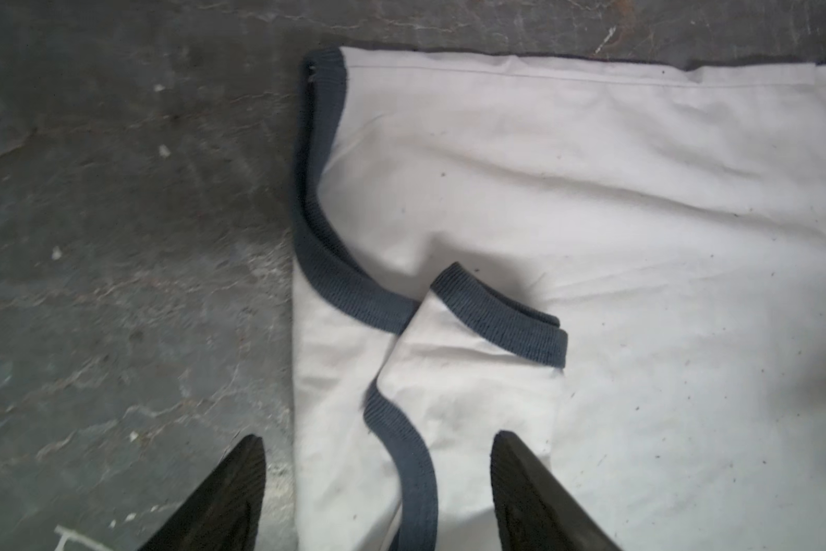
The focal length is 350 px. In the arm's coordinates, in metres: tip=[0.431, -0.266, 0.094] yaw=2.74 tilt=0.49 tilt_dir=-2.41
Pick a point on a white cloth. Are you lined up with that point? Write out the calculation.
White cloth: pixel (663, 202)
Going straight down, the gripper lands at: (344, 376)
Error right in the image ≈ 0.182 m
Error up in the image ≈ 0.081 m
Image right, in the arm's axes = (cos(yaw), sin(yaw)) = (cos(2.74), sin(2.74)) = (-0.920, 0.391)
Image up, in the arm's axes = (-sin(yaw), cos(yaw)) = (-0.391, -0.920)
Move = error right × image right + error up × image up = 0.182 × (-0.920, 0.391) + 0.081 × (-0.391, -0.920) = (-0.199, -0.003) m
New position = tip + move = (0.431, -0.266) + (-0.199, -0.003) = (0.232, -0.269) m
Length of the move = √((-0.199)² + (-0.003)²) = 0.199 m
Lined up (within 0.02 m)? 0.199 ≥ 0.02, so no
